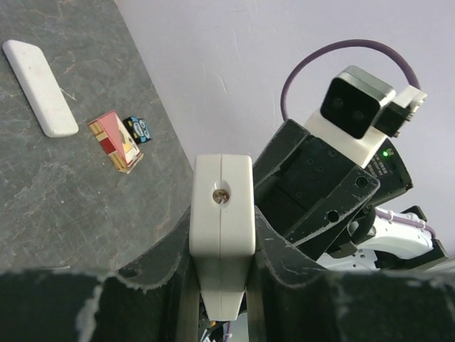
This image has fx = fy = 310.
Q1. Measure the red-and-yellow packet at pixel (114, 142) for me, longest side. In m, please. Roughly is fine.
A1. Maybe 0.10 m.

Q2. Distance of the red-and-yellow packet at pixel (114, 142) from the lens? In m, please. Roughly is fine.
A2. It's 0.51 m away.

